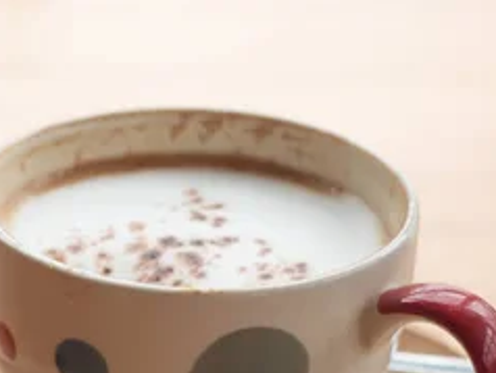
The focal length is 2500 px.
The estimated depth of the latte in cup near (196, 224) from the camera is 60.9cm.
The distance from the camera to the ceramic cup near (221, 336) is 55.2cm.
The distance from the camera to the cup rim is 54.7cm.
